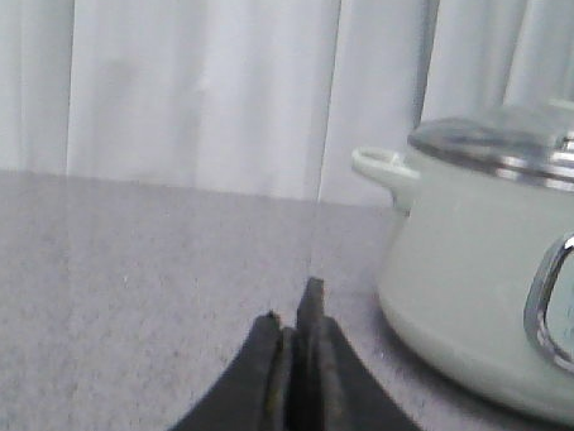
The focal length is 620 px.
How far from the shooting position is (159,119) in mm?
759

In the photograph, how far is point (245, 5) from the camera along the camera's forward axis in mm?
729

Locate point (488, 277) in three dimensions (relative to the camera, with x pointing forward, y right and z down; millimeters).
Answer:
(324, 106, 33)

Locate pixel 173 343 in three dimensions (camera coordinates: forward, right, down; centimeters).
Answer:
(39.0, -7.1, 8.0)

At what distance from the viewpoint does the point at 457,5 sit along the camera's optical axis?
72.3 centimetres

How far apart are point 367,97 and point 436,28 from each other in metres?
0.113

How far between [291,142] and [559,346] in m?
0.515

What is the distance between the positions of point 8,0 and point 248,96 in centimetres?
28.7

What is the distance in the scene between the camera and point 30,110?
745 millimetres

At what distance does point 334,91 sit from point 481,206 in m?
0.454

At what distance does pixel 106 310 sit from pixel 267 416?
361mm

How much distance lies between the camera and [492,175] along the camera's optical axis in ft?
1.053

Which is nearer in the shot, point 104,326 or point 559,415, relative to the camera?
point 559,415

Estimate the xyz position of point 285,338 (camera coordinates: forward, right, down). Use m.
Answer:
(0.122, 0.000, 0.024)

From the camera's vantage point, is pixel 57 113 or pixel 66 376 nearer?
pixel 66 376

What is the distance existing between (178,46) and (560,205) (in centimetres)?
54.3

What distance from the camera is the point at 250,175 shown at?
789 millimetres

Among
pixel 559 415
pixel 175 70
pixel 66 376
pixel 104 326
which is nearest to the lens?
pixel 559 415

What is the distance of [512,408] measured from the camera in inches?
13.97

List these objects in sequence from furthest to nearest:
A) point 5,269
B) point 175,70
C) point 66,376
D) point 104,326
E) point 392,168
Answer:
1. point 175,70
2. point 5,269
3. point 104,326
4. point 392,168
5. point 66,376

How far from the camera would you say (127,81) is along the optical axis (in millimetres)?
741

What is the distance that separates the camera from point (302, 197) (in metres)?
0.798

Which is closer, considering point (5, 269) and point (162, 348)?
point (162, 348)
